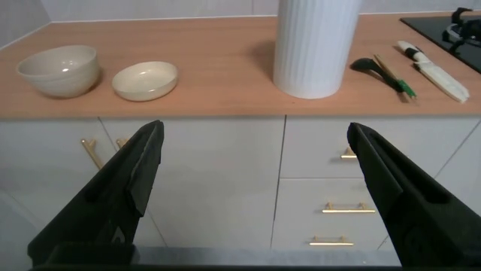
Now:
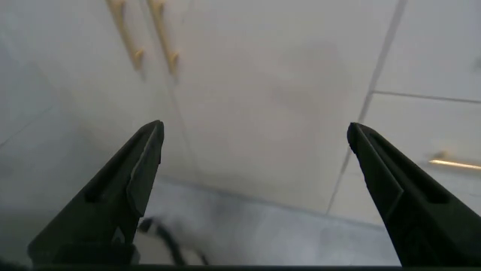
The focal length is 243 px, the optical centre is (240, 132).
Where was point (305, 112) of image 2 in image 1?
[241, 190]
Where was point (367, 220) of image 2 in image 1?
[300, 244]
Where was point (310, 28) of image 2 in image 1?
[234, 151]
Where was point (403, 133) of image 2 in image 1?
[303, 194]
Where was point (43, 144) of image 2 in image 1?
[8, 248]
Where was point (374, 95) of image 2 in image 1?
[280, 178]
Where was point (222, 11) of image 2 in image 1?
[177, 146]
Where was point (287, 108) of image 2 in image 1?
[229, 189]
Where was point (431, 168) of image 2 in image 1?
[325, 208]
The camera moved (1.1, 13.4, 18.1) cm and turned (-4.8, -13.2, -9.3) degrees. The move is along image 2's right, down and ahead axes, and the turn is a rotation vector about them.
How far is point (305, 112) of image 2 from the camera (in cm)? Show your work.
In image 1: (241, 190)
Lens distortion: small
With the camera's turn undone = (241, 190) rotated by (4.8, 13.2, 9.3) degrees = (289, 174)
Disparity in y = 174 - 112 = 62 px
Pixels from centre = 174 - 132 = 42 px
Depth = (focal length · move down - pixels from centre · move ahead) / disparity = (243 · 13.4 - 42 · 18.1) / 62 = (3256.2 - 760.2) / 62 = 2496 / 62 = 40.3 cm
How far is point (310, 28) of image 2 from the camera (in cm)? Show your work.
In image 1: (234, 151)
Lens distortion: small
With the camera's turn undone = (234, 151) rotated by (4.8, 13.2, 9.3) degrees = (289, 134)
Disparity in y = 134 - 28 = 106 px
Pixels from centre = 134 - 132 = 2 px
Depth = (focal length · move down - pixels from centre · move ahead) / disparity = (243 · 13.4 - 2 · 18.1) / 106 = (3256.2 - 36.2) / 106 = 3220 / 106 = 30.4 cm
